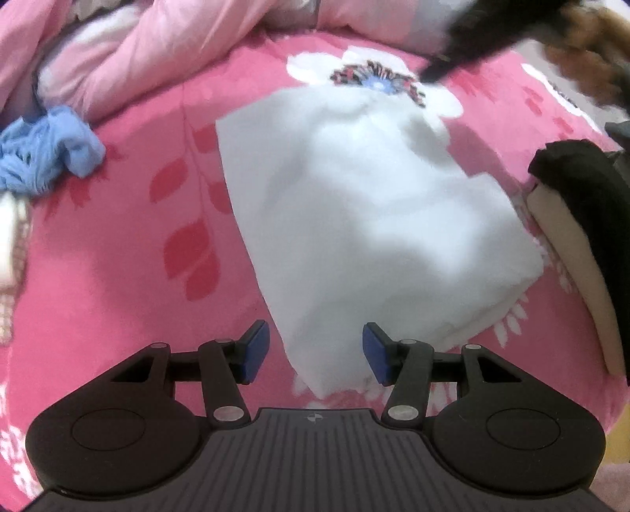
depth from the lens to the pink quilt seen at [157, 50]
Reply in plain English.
Measured from the camera, the pink quilt seen at [157, 50] is 0.26 m away.
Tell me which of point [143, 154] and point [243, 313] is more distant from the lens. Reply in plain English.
When point [143, 154] and point [243, 313] are compared by camera distance, the farther is point [143, 154].
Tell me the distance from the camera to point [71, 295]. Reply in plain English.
Point [71, 295] appears at a camera distance of 0.20 m.
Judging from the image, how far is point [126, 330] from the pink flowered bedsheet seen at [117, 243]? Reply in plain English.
Taking depth into account, point [126, 330] and the pink flowered bedsheet seen at [117, 243] are 0.09 m apart.
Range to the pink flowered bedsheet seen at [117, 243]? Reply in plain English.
The camera sees the pink flowered bedsheet seen at [117, 243] at a depth of 0.23 m.
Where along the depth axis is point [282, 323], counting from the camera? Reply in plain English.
The camera's distance to point [282, 323] comes out to 0.21 m.
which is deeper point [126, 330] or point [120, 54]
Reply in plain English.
Of point [126, 330] and point [120, 54], the one farther from the camera is point [120, 54].
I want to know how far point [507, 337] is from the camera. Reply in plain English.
From the lens, point [507, 337] is about 0.21 m away.
